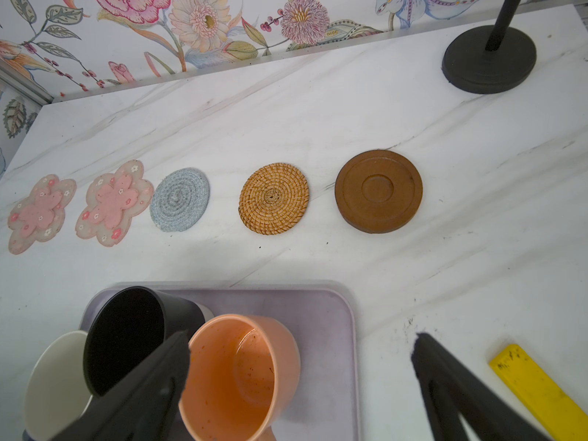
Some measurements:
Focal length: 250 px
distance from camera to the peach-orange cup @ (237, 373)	283 millimetres
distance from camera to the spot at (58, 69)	591 millimetres
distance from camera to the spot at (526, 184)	279 millimetres
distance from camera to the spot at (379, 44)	414 millimetres
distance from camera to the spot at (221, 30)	472 millimetres
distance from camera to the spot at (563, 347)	225 millimetres
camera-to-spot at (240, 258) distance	345 millimetres
